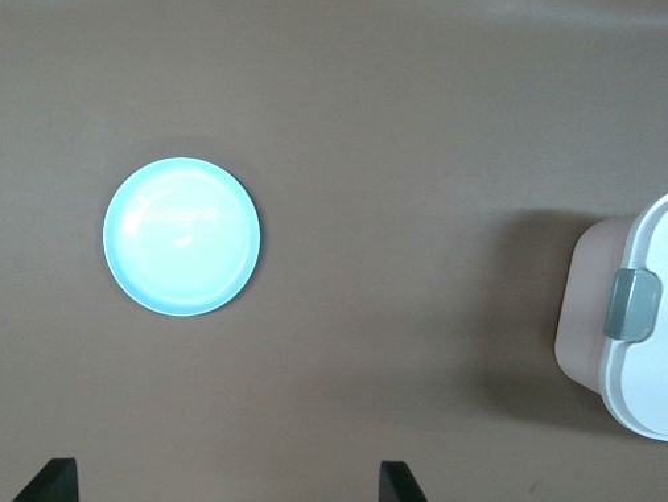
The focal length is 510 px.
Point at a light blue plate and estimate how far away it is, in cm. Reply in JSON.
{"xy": [181, 223], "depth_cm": 61.2}
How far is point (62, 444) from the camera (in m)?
0.65
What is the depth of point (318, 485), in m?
0.64
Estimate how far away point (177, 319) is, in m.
0.63
